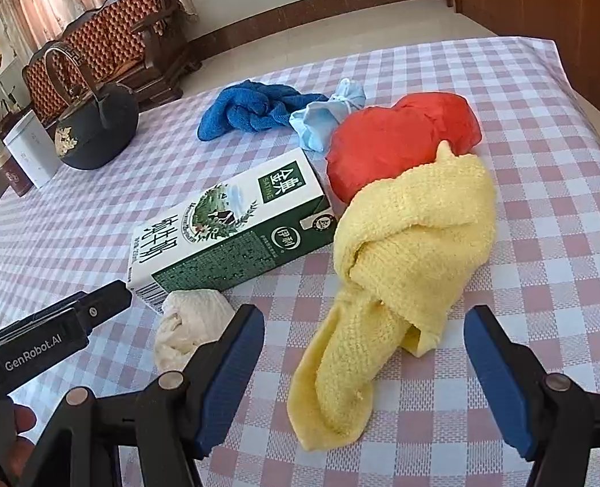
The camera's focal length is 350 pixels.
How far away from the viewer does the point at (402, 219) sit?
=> 127 mm.
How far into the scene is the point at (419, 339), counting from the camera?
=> The camera is 135 mm from the point at (419, 339).
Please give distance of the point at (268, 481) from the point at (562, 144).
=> Close to 265 mm.
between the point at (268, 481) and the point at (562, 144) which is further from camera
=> The point at (562, 144) is further.
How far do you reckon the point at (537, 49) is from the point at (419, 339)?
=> They're about 372 mm apart.
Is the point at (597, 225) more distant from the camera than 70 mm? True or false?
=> true
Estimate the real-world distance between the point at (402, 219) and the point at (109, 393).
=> I'd say 210 mm.
